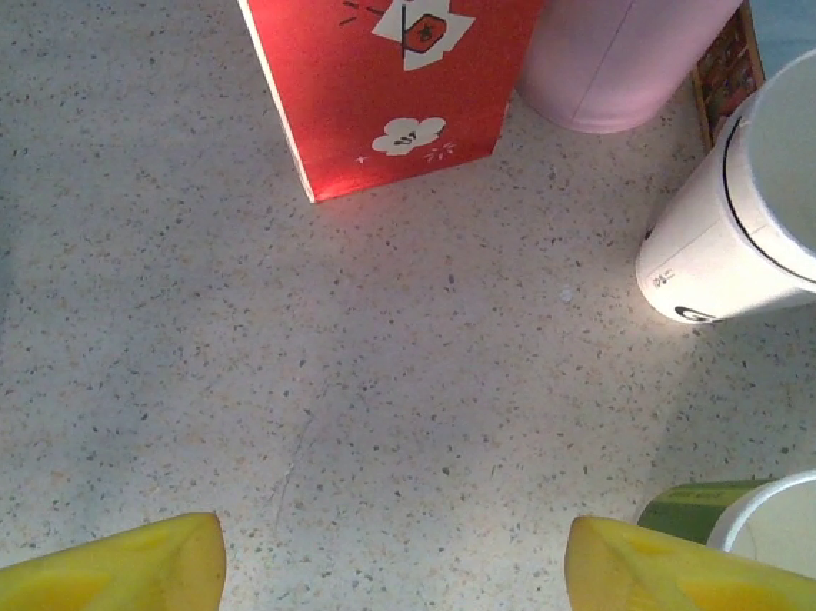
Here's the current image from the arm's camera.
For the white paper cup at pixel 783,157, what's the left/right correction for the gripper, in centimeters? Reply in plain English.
The horizontal offset in the image from the tool tip to the white paper cup at pixel 783,157 is 13.1 cm to the right.

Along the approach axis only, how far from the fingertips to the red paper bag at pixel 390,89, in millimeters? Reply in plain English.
The forward distance from the fingertips along the tool axis to the red paper bag at pixel 390,89 is 187 mm.

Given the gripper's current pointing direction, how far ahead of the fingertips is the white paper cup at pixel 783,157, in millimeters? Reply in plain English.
Looking down the gripper's axis, the fingertips are behind the white paper cup at pixel 783,157 by 129 mm.

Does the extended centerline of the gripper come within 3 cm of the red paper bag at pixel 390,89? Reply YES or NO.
NO

